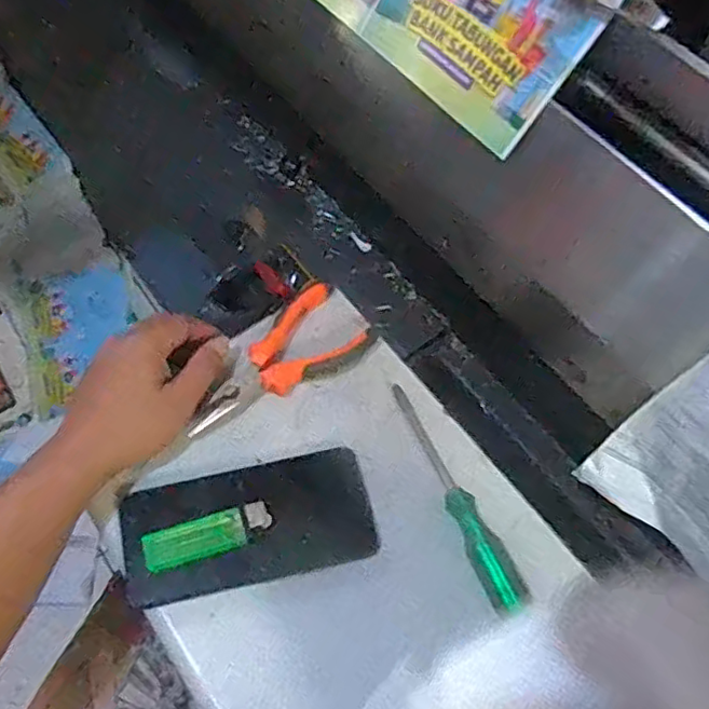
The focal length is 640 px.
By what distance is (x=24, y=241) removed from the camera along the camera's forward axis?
1.246 m

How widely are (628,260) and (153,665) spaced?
1.720ft

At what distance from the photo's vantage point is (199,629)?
39.7 cm

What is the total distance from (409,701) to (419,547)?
8.9 cm

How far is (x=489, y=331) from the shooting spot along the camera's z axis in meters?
0.657

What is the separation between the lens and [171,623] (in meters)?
0.395

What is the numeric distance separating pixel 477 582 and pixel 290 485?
0.132 m

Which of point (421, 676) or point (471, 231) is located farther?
point (471, 231)

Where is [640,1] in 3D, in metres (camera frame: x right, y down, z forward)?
(0.159, -0.199, 0.383)

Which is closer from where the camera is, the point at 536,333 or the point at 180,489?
the point at 180,489

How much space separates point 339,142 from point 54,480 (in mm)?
466

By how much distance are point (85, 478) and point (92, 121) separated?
3.473 ft

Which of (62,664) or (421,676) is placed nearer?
(421,676)

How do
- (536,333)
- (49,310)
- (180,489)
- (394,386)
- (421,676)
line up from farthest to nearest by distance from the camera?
(49,310), (536,333), (394,386), (180,489), (421,676)

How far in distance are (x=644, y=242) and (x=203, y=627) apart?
1.576ft

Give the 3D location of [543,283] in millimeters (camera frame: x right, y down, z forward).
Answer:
(178, -68, 636)

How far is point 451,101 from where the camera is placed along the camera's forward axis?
1.522 feet

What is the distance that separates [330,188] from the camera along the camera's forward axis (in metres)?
0.701

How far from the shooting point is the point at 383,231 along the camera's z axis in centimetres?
69.1

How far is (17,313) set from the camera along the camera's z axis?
1.190 meters

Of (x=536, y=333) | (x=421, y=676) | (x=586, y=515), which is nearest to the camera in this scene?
(x=421, y=676)

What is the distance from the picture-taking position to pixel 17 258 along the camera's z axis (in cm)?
125.3

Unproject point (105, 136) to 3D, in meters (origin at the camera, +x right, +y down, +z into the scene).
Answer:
(-0.501, -0.438, 1.249)
